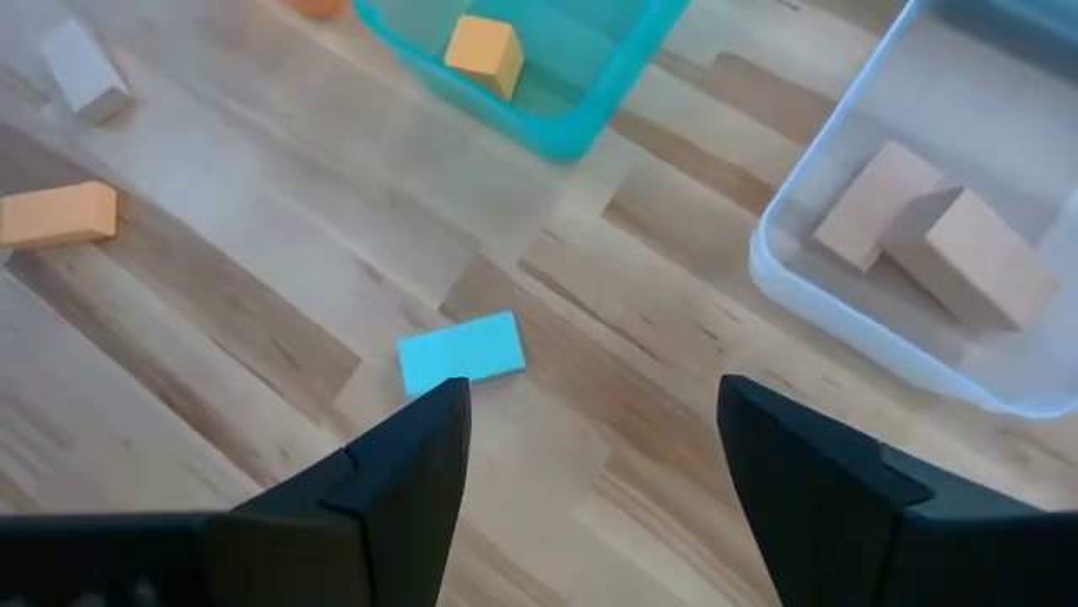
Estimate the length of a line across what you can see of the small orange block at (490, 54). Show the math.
Real size ~ 3.9 cm
Edges: (452, 39), (521, 67)
Size in pixels = sqrt((521 - 452)**2 + (67 - 39)**2) = 74 px
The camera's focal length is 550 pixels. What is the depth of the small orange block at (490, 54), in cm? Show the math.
Distance from the camera = focal length * real size / size in pixels = 550 * 3.9 / 74 = 29.0 cm
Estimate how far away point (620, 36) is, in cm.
30.9
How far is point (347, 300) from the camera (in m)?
0.31
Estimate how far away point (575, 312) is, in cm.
29.0
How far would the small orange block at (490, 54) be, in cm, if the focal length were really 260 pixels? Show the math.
Distance from the camera = focal length * real size / size in pixels = 260 * 3.9 / 74 = 13.7 cm
